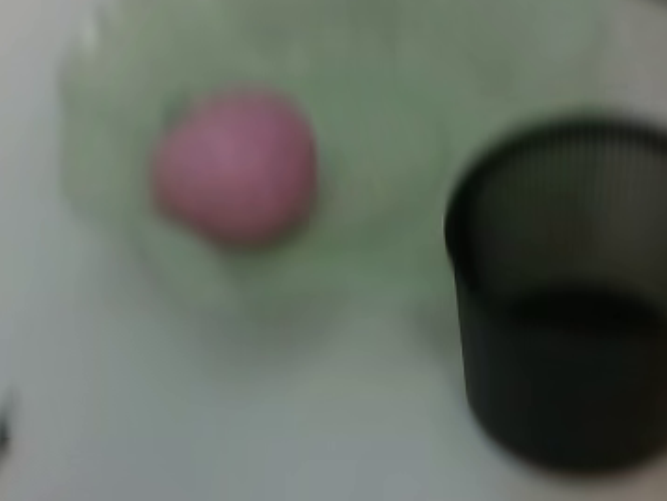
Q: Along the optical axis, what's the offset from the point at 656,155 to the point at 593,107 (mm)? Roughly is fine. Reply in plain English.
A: Along the optical axis, the point at 593,107 is offset behind the point at 656,155 by 118mm.
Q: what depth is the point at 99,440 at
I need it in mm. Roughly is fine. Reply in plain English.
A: The point at 99,440 sits 418mm from the camera.
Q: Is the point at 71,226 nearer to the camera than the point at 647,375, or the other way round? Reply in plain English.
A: Out of the point at 647,375 and the point at 71,226, closest to the camera is the point at 647,375.
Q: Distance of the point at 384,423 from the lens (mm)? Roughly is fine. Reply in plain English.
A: The camera is separated from the point at 384,423 by 404mm.
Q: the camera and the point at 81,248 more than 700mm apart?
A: No
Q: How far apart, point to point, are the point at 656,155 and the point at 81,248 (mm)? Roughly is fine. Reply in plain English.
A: The point at 656,155 and the point at 81,248 sit about 244mm from each other.
